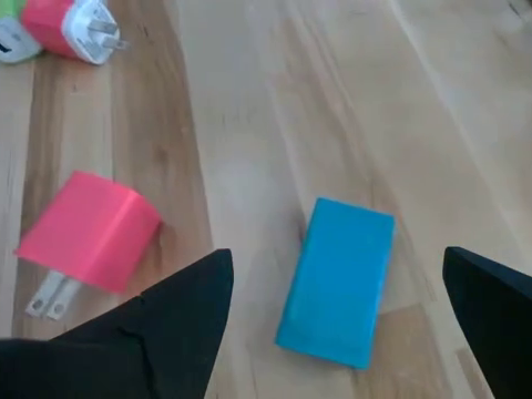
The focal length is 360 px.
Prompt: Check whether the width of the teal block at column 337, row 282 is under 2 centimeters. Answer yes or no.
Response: no

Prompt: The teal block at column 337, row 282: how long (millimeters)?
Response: 60 millimeters

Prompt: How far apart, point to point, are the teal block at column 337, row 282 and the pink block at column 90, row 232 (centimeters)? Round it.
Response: 9 centimeters

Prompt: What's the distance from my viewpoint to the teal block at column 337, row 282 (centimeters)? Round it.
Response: 14 centimeters

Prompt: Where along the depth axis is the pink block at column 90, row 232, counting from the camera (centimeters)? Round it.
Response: 13 centimeters

